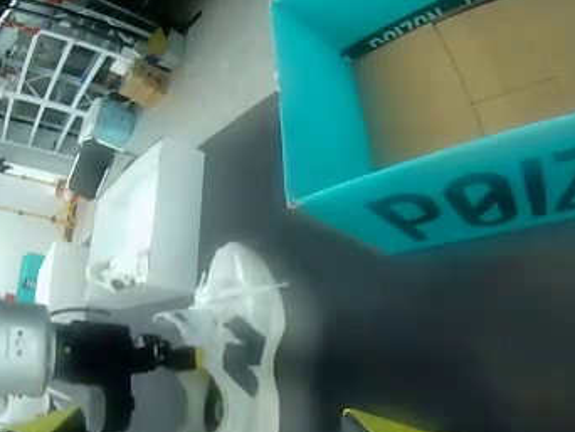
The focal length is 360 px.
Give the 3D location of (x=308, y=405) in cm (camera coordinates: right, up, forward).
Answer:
(3.2, -22.0, 37.6)

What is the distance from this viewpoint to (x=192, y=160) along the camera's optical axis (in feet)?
2.22

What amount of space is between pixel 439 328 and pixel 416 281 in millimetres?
54

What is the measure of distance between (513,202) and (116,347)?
0.37 metres

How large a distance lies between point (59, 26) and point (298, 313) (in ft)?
10.74

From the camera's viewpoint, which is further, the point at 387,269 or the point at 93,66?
the point at 93,66

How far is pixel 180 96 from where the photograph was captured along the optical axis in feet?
9.39

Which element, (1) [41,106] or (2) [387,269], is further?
(1) [41,106]

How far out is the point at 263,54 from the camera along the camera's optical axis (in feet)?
7.02

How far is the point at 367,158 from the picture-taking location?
40.3cm

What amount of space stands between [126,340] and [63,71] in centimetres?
443.9

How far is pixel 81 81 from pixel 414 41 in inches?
166.78

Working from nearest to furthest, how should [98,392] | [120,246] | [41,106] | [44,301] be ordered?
[98,392]
[120,246]
[44,301]
[41,106]

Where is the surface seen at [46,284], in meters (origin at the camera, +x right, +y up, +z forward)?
(-0.875, -0.224, 1.061)

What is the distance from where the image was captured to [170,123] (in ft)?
9.28

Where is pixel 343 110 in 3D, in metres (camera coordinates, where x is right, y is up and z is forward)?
(0.068, 0.123, 0.397)

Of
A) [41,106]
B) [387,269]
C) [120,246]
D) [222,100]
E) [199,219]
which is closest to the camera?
[387,269]

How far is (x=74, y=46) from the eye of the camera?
3211 millimetres

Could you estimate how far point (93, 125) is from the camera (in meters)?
3.25

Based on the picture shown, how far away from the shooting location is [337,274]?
411 mm

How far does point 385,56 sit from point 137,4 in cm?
357.8

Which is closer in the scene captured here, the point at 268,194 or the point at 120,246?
the point at 268,194

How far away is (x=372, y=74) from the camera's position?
441 mm
